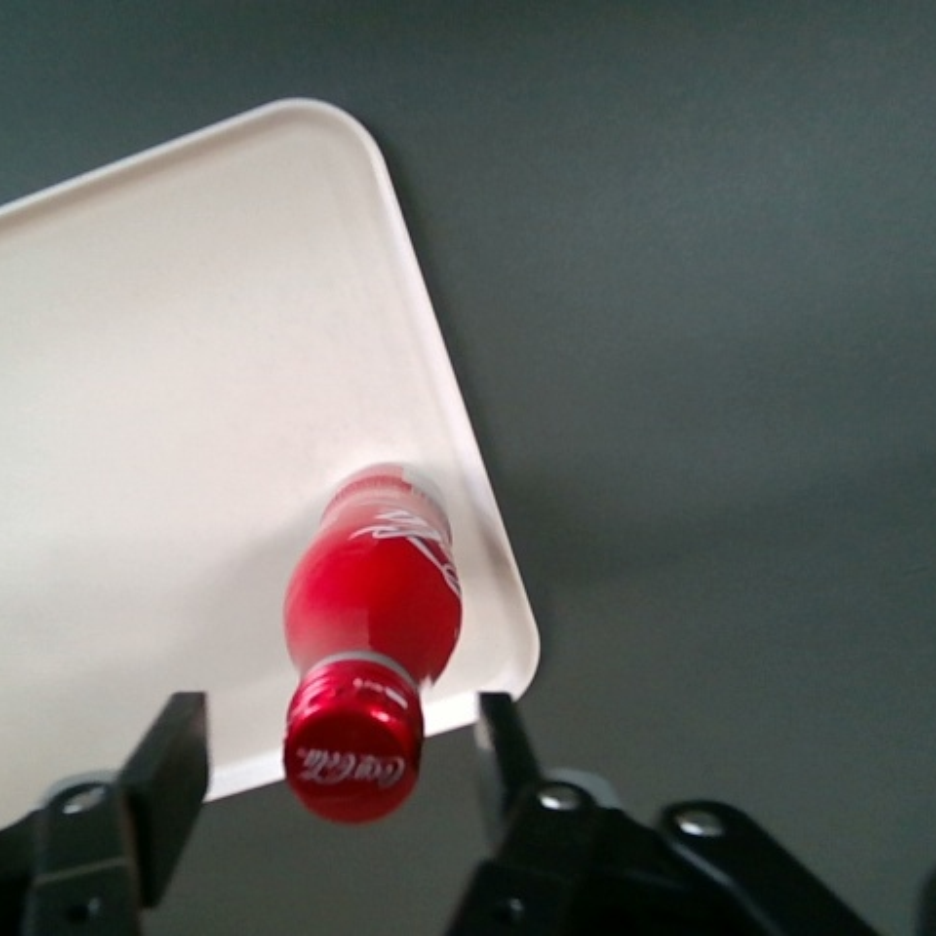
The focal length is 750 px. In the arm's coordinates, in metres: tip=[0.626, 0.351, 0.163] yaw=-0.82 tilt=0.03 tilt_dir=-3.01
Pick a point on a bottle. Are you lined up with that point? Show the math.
Bottle: pixel (375, 597)
Where the gripper would land: (332, 727)
Gap right in the picture ~ 0.009 m
Gap up in the picture ~ 0.017 m
Picture right, in the arm's axes = (cos(yaw), sin(yaw)) = (cos(-0.82), sin(-0.82)) = (0.682, -0.731)
Picture up, in the arm's axes = (-sin(yaw), cos(yaw)) = (0.731, 0.682)
Move = gap right * picture right + gap up * picture up = 0.009 * (0.682, -0.731) + 0.017 * (0.731, 0.682) = (0.019, 0.005) m
Goal = tip + move = (0.626, 0.351) + (0.019, 0.005) = (0.645, 0.356) m
Distance to move = sqrt(0.019**2 + 0.005**2) = 0.01965 m
Lined up (within 0.02 m)? 0.01965 < 0.02, so yes
